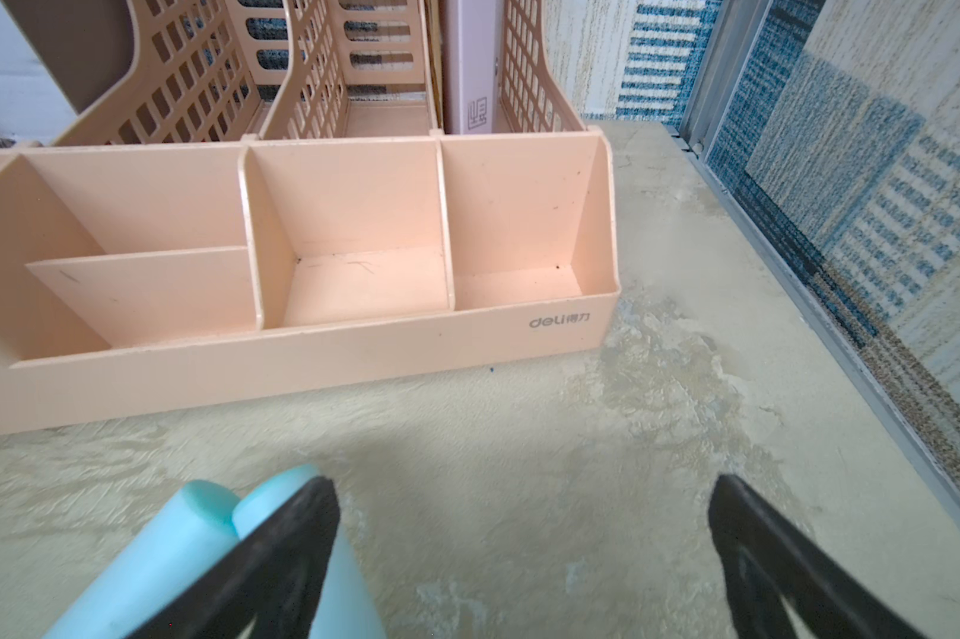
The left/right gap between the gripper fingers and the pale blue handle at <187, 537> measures 103 mm left.
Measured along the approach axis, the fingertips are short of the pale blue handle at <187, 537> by 13 mm.
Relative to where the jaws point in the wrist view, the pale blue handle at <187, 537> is 32 mm down.
